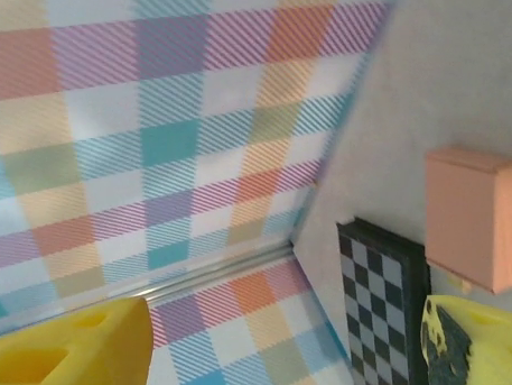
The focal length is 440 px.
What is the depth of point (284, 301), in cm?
105.1
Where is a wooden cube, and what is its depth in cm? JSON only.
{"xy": [474, 188], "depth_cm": 48.9}
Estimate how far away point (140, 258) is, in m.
0.881
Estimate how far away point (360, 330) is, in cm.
78.5
